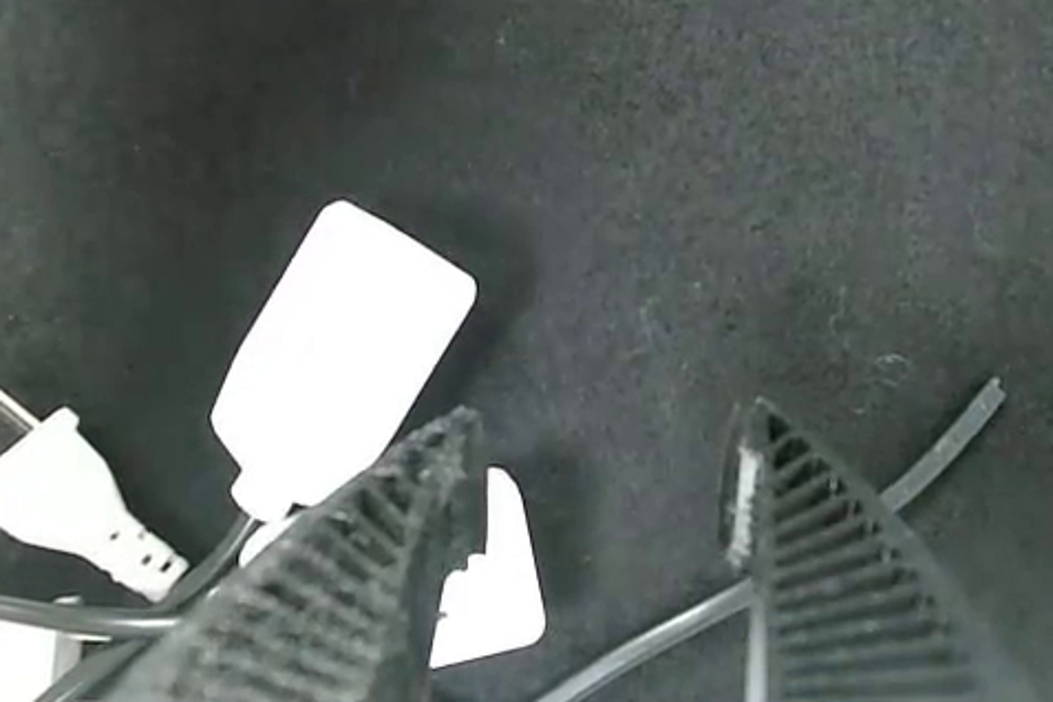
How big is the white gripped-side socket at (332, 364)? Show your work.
Physical size ≈ 5.6 cm
Edges: (245, 508), (410, 236)
Apparent size = √((410 − 245)² + (508 − 236)²) = 318 px
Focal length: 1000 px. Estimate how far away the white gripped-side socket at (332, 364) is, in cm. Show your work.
Distance = focal length × physical size ÷ apparent size = 1000 × 5.6 ÷ 318 = 17.6 cm
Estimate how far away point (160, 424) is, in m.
0.194
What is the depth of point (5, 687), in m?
0.180
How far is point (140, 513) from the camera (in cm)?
19.3
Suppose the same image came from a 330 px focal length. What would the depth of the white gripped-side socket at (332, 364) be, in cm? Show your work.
Distance = focal length × physical size ÷ apparent size = 330 × 5.6 ÷ 318 = 5.8 cm
